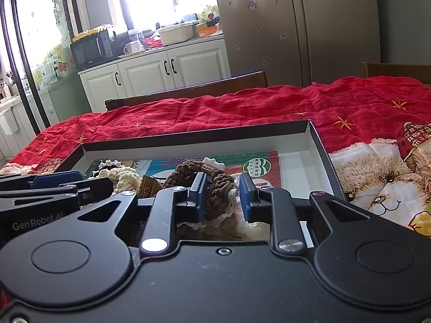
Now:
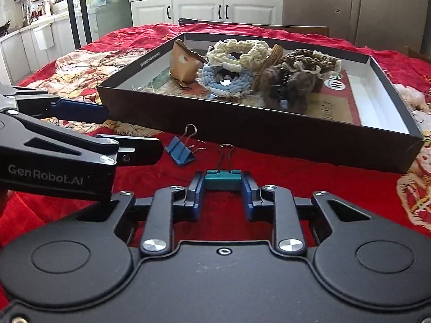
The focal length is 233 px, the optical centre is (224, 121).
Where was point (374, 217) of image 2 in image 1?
on the gripper
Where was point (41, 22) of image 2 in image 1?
[3, 106]
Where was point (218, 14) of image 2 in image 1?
[165, 70]
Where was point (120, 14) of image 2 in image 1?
[73, 89]
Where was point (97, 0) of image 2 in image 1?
[48, 78]
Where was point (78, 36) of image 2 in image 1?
[34, 120]
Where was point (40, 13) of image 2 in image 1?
[1, 96]
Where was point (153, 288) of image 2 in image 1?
on the gripper
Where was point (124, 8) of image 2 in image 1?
[75, 82]
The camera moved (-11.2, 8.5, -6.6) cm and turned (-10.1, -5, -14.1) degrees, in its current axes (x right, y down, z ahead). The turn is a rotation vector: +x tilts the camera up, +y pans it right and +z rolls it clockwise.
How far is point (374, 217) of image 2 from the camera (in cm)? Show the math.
In image 1: it moves with the camera, so can't triangulate
Estimated depth ≈ 6.3 cm
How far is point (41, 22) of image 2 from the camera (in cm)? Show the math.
In image 1: (3, 106)
Lens distortion: too large to triangulate
Estimated depth ≈ 202.5 cm
